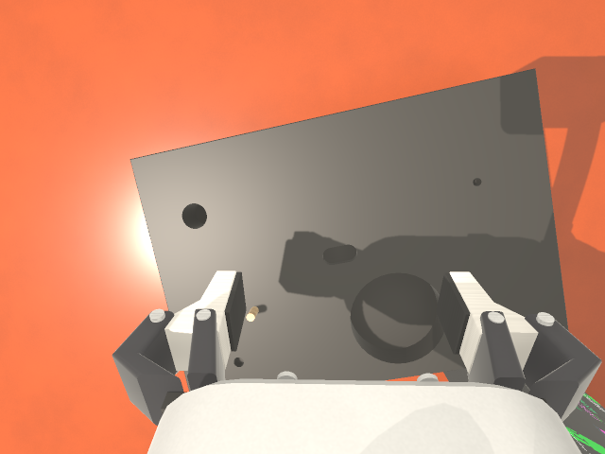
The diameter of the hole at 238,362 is 6 mm.
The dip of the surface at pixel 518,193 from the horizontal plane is 0°.
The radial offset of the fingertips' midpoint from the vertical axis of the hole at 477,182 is 80 mm.
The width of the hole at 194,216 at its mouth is 14 mm.
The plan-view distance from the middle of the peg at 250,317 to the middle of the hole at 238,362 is 32 mm.
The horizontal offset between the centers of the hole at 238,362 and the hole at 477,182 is 158 mm.
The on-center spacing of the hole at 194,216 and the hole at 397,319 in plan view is 121 mm.
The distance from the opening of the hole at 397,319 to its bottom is 17 mm.
